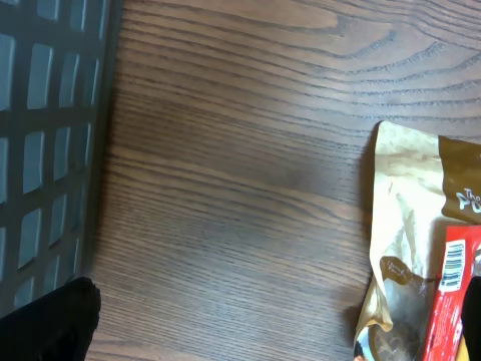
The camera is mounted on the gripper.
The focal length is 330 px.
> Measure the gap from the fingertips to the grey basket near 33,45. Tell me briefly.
roughly 14.6 cm
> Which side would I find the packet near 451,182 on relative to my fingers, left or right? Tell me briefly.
The answer is right.
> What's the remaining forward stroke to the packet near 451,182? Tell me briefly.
It's 11.9 cm.
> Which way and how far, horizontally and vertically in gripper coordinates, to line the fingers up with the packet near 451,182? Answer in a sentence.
It's 11.6 cm to the right and 2.1 cm down in the gripper's frame.
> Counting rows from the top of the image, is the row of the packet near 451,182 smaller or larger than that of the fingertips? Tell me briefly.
The row number is smaller for the packet near 451,182.
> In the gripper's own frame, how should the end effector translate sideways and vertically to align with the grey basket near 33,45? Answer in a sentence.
The gripper should go 10.4 cm to the left and 6.4 cm up.
